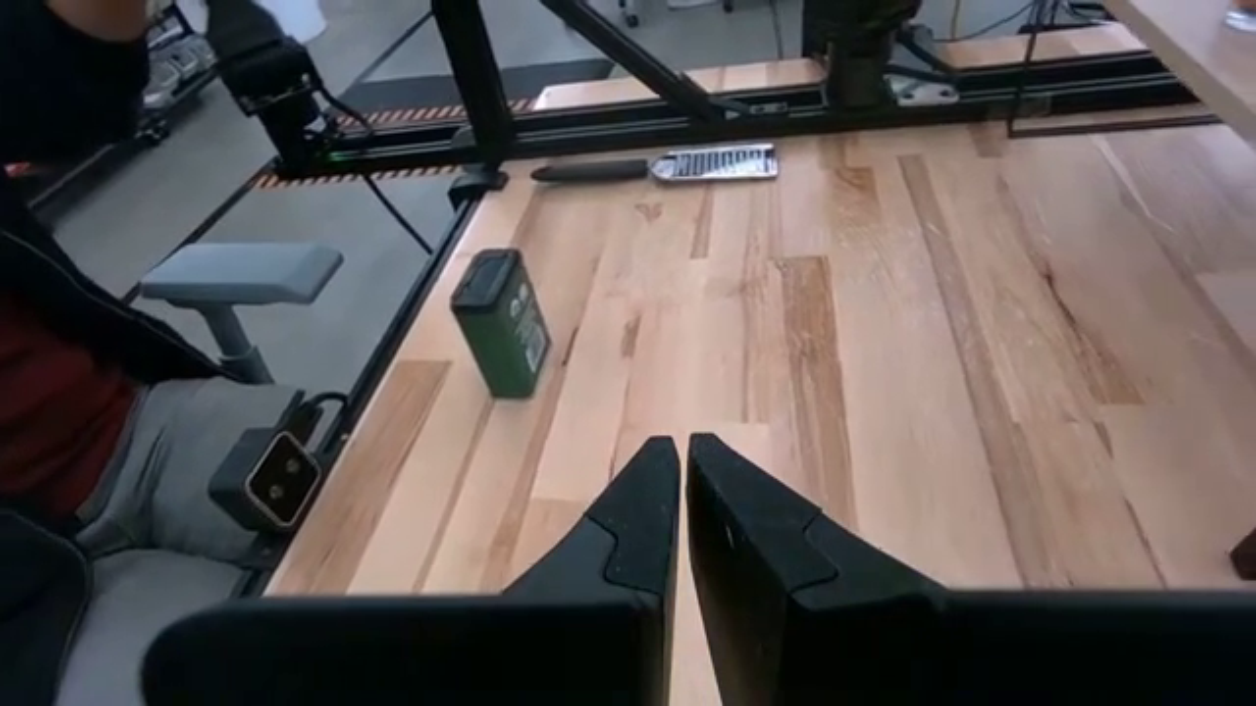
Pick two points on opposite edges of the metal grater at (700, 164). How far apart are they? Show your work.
Physical size ≈ 11.6 cm
Endpoints: (650, 168), (775, 160)
Size in pixels = √((775 − 650)² + (168 − 160)²) = 125 px
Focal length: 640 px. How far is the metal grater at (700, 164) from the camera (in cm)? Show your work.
Depth = focal length × physical size ÷ size in pixels = 640 × 11.6 ÷ 125 = 59.4 cm
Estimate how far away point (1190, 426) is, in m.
0.328
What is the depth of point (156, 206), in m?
2.748
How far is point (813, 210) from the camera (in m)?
0.522
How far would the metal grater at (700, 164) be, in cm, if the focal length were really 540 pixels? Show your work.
Depth = focal length × physical size ÷ size in pixels = 540 × 11.6 ÷ 125 = 50.1 cm
